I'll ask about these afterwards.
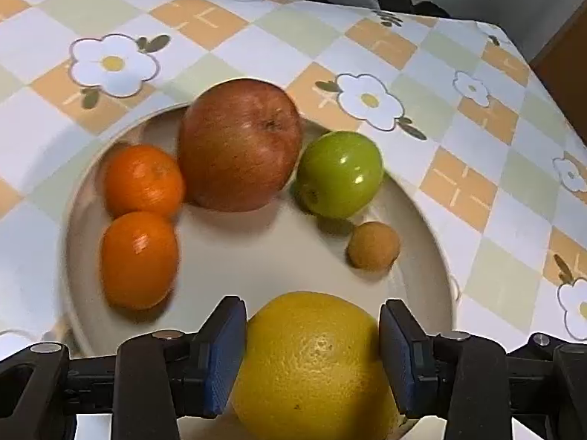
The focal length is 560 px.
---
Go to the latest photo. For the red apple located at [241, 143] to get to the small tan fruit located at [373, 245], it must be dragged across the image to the right.
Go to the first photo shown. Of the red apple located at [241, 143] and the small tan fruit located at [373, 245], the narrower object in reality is the small tan fruit.
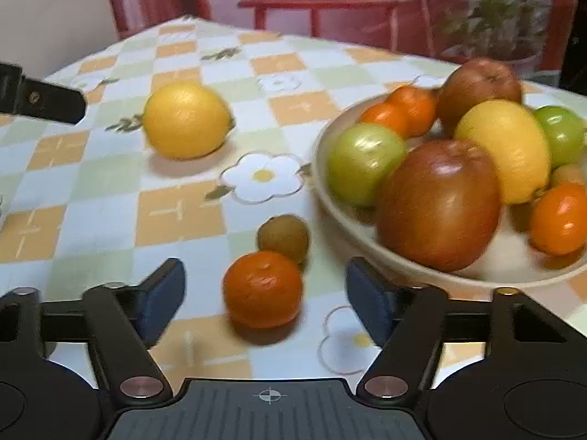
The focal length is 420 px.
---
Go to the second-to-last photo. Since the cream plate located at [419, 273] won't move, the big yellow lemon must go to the right in the image to meet it.
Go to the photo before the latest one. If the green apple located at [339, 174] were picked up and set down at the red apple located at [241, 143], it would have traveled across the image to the left.
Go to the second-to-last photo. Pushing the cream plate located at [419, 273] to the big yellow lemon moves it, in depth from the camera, closer
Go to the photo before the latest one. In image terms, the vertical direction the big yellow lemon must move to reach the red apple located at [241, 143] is up.
